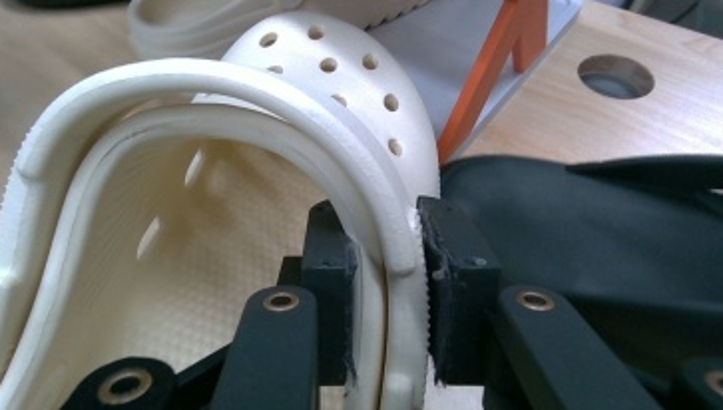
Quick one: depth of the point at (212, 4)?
roughly 30.3 centimeters
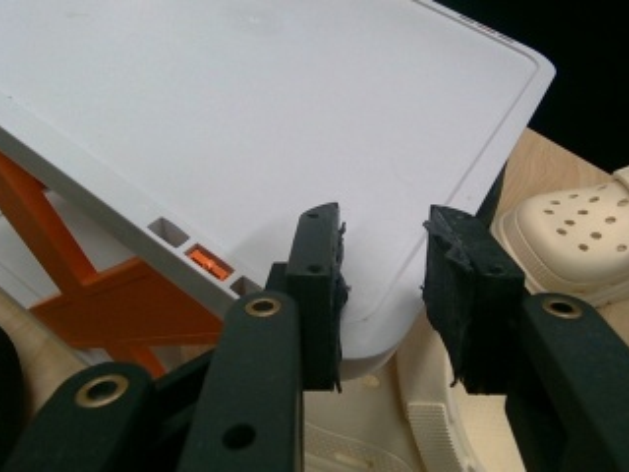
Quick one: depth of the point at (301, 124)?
roughly 15.4 centimeters
